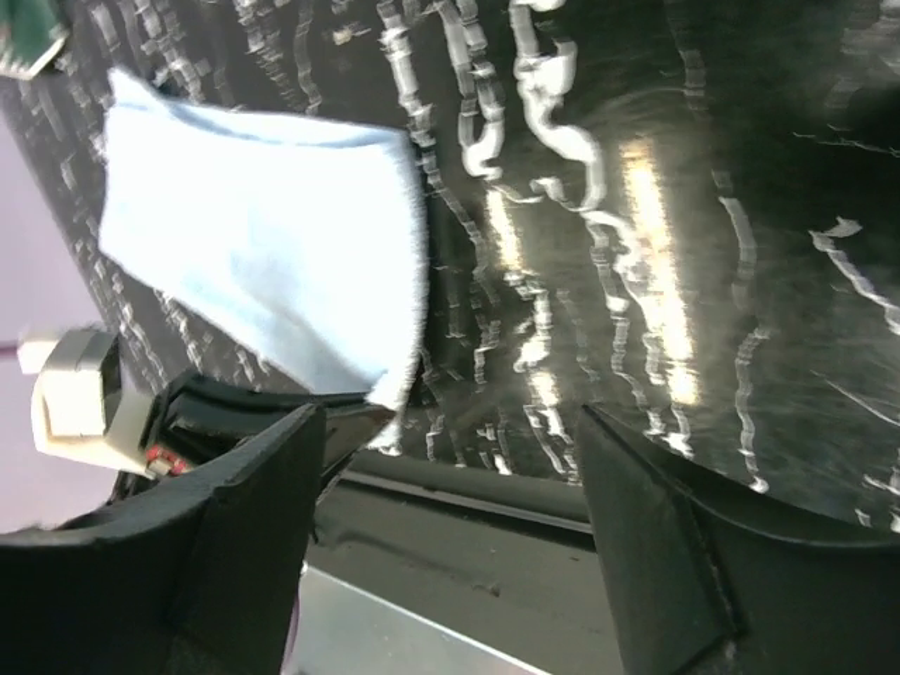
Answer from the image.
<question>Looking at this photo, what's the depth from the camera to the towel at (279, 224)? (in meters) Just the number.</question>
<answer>0.35</answer>
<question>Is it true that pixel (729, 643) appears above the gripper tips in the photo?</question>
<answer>no</answer>
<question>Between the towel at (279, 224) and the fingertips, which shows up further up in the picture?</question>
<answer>the towel at (279, 224)</answer>
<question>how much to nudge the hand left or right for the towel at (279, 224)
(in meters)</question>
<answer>left 0.11</answer>
